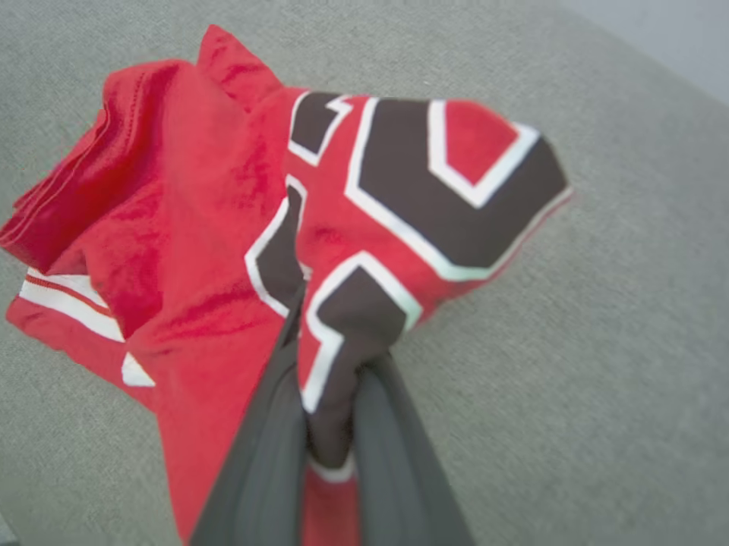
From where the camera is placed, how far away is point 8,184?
0.642 ft

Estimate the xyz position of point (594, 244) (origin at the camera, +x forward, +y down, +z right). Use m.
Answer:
(0.203, -0.015, 0.119)

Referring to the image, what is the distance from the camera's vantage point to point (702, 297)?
0.200 m

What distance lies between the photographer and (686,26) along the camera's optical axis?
0.368m

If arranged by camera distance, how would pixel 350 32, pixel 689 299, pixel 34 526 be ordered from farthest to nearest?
pixel 350 32, pixel 689 299, pixel 34 526

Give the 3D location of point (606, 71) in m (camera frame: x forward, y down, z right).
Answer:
(0.260, -0.137, 0.163)

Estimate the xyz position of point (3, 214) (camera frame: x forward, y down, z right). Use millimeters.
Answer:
(191, -34, -210)

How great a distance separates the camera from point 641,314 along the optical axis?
19.3 centimetres

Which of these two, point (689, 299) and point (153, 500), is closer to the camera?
point (153, 500)

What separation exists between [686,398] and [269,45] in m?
0.301

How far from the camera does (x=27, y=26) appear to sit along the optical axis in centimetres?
23.2

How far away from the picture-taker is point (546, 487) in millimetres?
165

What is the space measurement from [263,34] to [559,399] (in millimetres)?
273

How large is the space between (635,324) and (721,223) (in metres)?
0.091

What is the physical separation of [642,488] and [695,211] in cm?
15.3

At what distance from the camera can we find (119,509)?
157 millimetres

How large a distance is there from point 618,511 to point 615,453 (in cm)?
2.3

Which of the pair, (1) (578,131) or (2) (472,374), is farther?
(1) (578,131)

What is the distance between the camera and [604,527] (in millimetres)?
162

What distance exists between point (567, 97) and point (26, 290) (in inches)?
12.88

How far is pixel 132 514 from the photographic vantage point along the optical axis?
0.513 ft

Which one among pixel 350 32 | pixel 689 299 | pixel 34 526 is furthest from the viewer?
pixel 350 32

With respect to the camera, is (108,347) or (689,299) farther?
(689,299)
